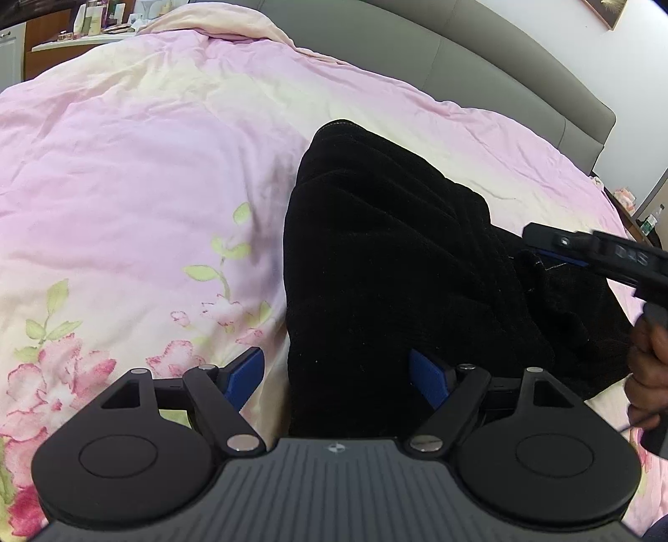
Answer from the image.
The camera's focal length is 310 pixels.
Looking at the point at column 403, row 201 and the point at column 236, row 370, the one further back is the point at column 403, row 201.
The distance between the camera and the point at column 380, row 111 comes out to 52.2 cm.
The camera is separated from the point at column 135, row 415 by 6.1 cm.
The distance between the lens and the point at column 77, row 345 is 12.5 cm.
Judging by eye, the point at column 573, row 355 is 24.4 cm from the camera.
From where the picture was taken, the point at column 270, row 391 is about 15.9 cm away.
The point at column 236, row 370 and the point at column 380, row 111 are 55.5 cm apart.
